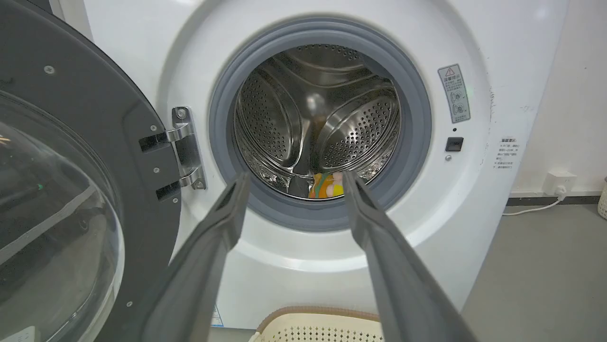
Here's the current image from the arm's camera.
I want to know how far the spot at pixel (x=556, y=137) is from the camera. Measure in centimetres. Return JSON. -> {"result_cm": 83.6}
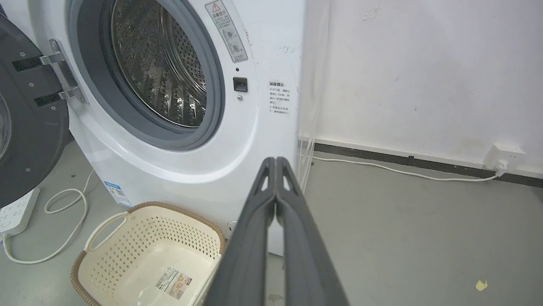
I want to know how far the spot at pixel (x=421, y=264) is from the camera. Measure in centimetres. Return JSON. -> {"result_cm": 55.3}
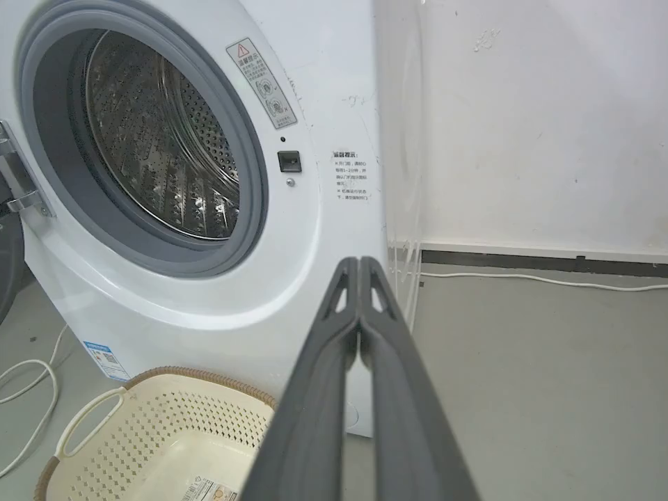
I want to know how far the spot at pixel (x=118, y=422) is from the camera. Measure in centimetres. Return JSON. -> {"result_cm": 54.3}
